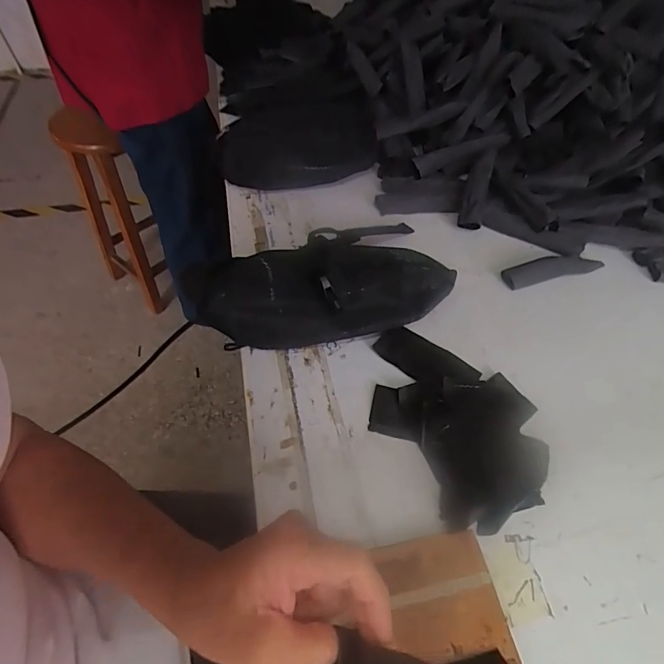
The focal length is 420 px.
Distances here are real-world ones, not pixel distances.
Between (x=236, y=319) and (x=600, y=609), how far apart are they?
41.0 cm

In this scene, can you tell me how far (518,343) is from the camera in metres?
0.508

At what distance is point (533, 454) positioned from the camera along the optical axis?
0.415 metres

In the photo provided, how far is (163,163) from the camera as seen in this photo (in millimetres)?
859

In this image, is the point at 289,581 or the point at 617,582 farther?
the point at 617,582

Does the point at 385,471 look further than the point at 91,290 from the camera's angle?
No

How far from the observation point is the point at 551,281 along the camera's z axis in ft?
1.846

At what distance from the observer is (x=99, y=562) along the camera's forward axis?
24.6 centimetres

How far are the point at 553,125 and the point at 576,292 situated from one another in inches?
10.77

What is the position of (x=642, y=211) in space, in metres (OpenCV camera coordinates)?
(0.429, -0.167, 0.585)

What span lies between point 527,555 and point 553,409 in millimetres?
156

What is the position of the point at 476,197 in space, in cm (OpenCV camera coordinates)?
(21.2, -19.7, 62.3)

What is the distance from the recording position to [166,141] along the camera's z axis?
0.783 meters

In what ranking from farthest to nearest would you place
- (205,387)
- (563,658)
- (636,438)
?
(205,387)
(636,438)
(563,658)

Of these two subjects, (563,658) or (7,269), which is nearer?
(563,658)

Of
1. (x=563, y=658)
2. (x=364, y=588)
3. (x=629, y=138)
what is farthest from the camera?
(x=629, y=138)

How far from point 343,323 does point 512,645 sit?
0.307m

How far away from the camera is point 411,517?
383 mm

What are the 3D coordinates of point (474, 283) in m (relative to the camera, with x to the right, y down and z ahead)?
(0.190, -0.065, 0.567)

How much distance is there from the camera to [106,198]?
1.278m

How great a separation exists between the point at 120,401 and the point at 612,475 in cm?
126.9

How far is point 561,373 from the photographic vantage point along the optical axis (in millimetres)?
481

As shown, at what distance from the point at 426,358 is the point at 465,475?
135 mm
